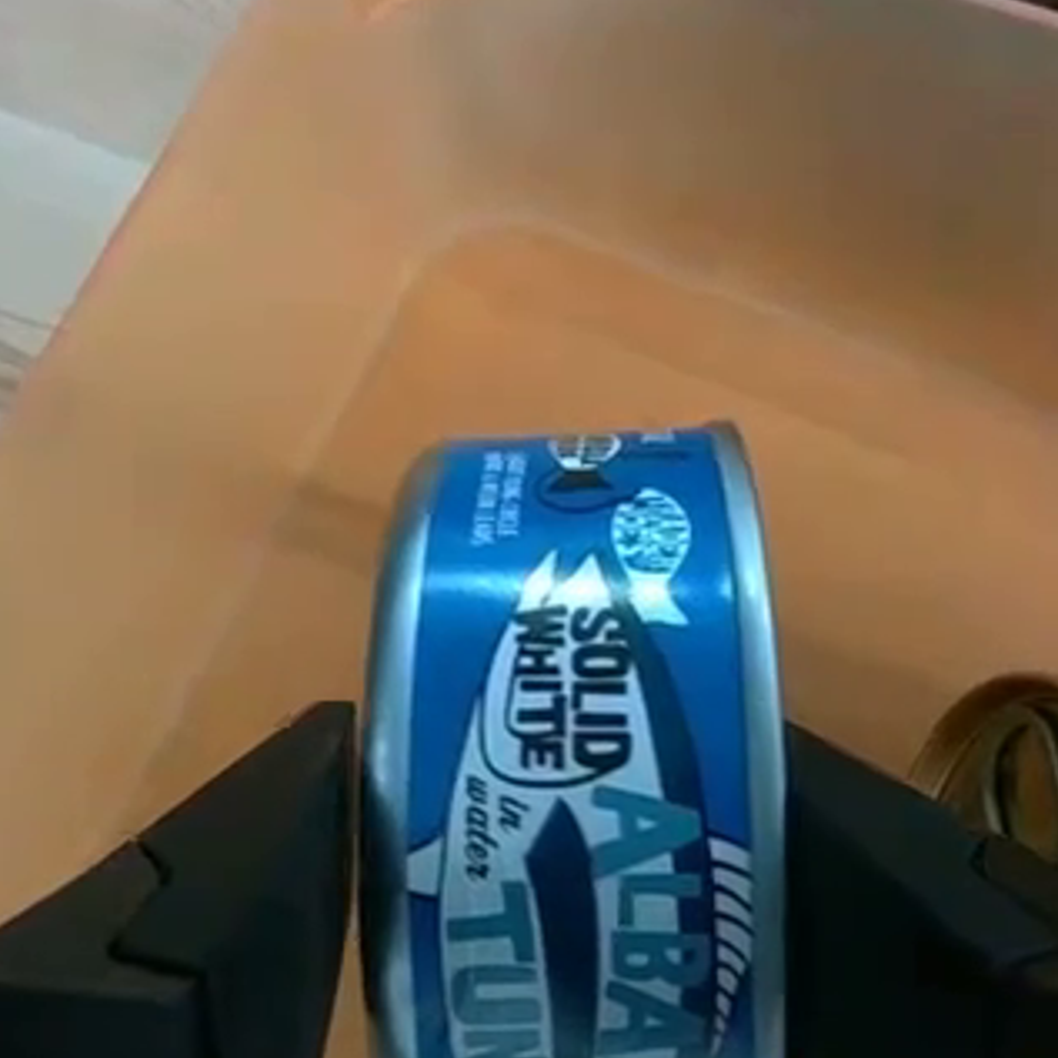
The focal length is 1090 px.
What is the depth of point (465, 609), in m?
0.092
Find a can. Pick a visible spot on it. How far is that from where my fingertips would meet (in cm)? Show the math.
Where the fingertips would meet: pixel (550, 755), depth ≈ 10.9 cm
Can: pixel (572, 719), depth ≈ 8.6 cm
Forward = object depth - fingertip depth = 8.6 - 10.9 = -2.3 cm
Right of the fingertips ≈ 0.0 cm
Down from the fingertips ≈ -0.7 cm
Straight-line distance = sqrt(forward^2 + right^2 + down^2) = sqrt((-2.3)^2 + 0.0^2 + (-0.7)^2) = 2.4 cm
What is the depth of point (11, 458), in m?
0.195
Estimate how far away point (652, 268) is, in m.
0.188
